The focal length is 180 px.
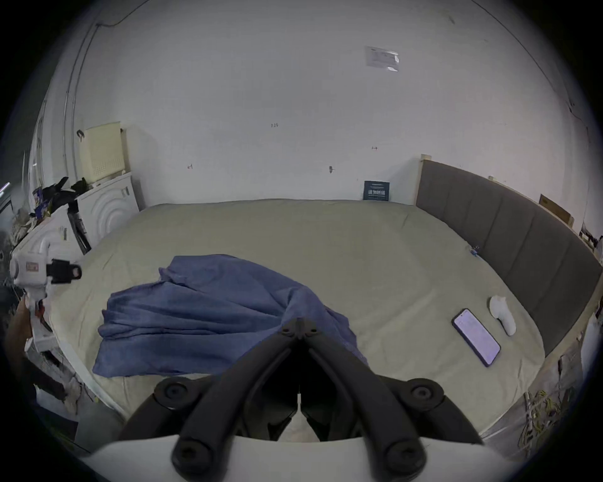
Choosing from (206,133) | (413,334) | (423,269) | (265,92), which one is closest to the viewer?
(413,334)

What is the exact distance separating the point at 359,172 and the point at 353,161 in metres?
0.081

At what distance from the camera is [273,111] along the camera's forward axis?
2.843ft

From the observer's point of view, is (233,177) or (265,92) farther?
(233,177)

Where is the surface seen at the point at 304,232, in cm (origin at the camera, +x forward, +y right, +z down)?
(68.1, 1.0, -3.2)

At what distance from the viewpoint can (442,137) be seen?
0.813m

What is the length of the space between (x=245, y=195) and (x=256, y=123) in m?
0.475

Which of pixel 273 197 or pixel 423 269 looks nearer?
pixel 423 269

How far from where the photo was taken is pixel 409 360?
24.8 cm

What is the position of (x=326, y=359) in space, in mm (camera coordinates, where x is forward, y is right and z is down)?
(67, 11, 52)

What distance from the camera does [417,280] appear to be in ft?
1.392

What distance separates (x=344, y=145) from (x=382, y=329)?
38.96 inches

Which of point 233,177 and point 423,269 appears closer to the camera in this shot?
point 423,269

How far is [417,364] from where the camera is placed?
0.236 meters

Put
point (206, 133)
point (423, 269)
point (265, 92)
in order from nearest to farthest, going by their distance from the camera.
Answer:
1. point (423, 269)
2. point (265, 92)
3. point (206, 133)

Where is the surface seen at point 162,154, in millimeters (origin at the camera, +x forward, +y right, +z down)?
(993, -1071, -667)

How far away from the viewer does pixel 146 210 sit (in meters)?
1.017

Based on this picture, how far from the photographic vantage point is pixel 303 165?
1.025 metres

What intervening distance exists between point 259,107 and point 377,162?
80.3cm

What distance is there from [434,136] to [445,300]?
108.7cm

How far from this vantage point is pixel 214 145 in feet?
3.193

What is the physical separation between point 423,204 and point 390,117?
1.860ft

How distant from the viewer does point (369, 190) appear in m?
1.076
